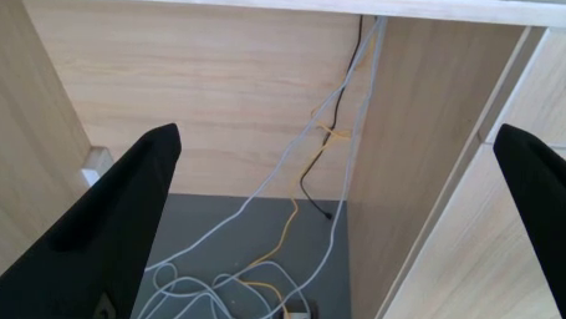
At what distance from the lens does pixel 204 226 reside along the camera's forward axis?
1.262m

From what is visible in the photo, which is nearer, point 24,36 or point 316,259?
point 24,36

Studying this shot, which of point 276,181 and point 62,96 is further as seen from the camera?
point 276,181

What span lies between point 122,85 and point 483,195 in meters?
0.884

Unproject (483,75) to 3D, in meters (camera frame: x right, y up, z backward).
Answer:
(0.183, 0.076, -0.365)

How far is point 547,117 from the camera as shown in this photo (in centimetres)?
34.7

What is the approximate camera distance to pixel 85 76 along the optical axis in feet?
3.372

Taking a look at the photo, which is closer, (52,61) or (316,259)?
(52,61)

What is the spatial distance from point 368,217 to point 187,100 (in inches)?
21.01

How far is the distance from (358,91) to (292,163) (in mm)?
327

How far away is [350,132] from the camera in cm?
108.2

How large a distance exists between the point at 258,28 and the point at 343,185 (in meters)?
0.561

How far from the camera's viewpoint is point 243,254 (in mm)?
1207

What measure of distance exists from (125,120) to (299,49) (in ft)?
1.710

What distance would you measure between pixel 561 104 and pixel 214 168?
3.351 ft

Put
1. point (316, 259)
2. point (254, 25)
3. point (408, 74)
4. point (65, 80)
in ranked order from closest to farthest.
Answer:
point (408, 74) < point (254, 25) < point (65, 80) < point (316, 259)

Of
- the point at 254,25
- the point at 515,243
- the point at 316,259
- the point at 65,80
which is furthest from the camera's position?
the point at 316,259

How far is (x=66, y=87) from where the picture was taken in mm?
1056

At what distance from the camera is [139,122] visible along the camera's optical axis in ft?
3.705

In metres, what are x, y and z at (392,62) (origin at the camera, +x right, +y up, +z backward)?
(0.201, 0.176, -0.745)

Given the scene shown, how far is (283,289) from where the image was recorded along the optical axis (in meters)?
1.142

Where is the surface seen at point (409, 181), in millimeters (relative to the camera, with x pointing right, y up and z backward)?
(183, -32, -587)

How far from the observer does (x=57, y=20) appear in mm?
917
